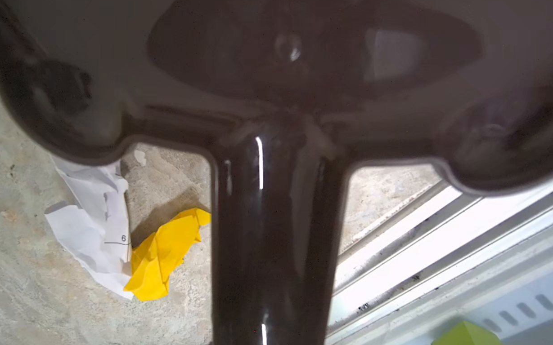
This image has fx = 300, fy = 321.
Question: For this photo, is the yellow scrap @ (165, 255) or the spot at pixel (357, 328) closer to the camera? Answer in JSON.
Answer: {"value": "yellow scrap @ (165, 255)"}

Question: Along the viewing direction, how far away is the white scrap @ (95, 223)? (in centimetres) Answer in JSON.
Answer: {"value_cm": 16.0}

Question: Find the depth of the spot at pixel (135, 182). (in centimetres) Answer in JSON.
Answer: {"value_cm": 17.0}

